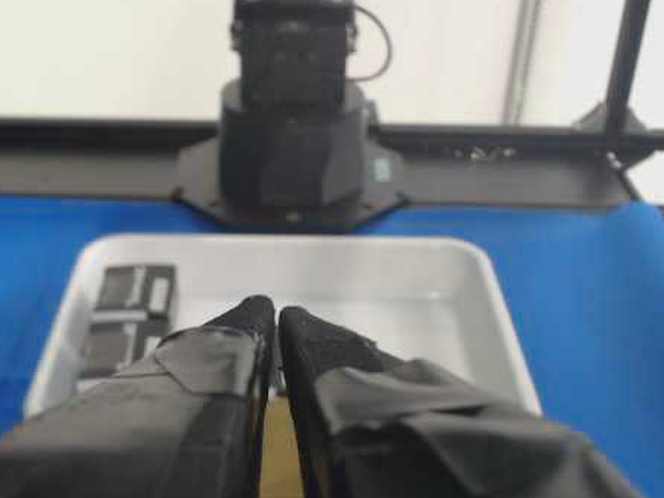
Between the spot at [199, 304] and the spot at [417, 233], the object deeper in the scene is the spot at [417, 233].
The spot at [120, 107] and the spot at [417, 233] sit about 67 centimetres from each other.
The spot at [135, 141] has a depth from the camera of 90 centimetres.
The spot at [500, 116] is at a depth of 133 centimetres.
The distance separating the spot at [500, 116] and the spot at [135, 141] is roughly 61 centimetres.
Relative to the camera, the spot at [120, 107] is deeper than the spot at [73, 237] by 56 centimetres.
From where the picture was taken, the spot at [163, 166] is about 87 centimetres away.
